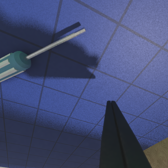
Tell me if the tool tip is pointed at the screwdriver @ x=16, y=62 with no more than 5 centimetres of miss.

No.

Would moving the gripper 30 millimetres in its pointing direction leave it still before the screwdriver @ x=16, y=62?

No.

